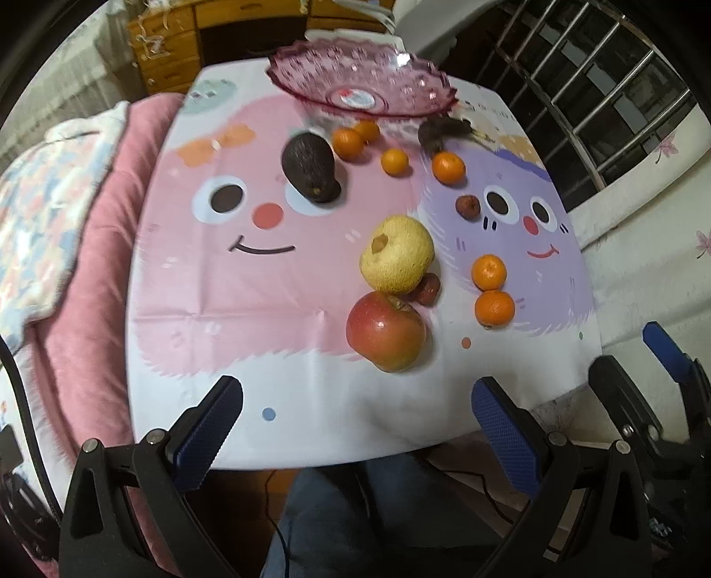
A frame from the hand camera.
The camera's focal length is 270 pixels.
How far is the cartoon tablecloth located at (x=249, y=311) located from the dark avocado located at (x=310, y=168) in inches? No need to be exact. -> ~6 in
How far off is the dark avocado located at (x=310, y=168) from whoever took this picture in inches? No need to be exact. -> ~10 in
How far away from the viewer does the red apple located at (x=385, y=331) sit in inches? No need to be exact. -> ~8 in
If you measured straight from the blackened banana located at (x=445, y=132) to the small reddish fruit located at (x=429, y=289) with a ruler, what would you get in inches? No need to be exact. -> ~11 in
Compute the depth of the yellow pear located at (x=397, y=254) in camera coordinates. Report lengths in inches. No need to be exact. -> ~9 in
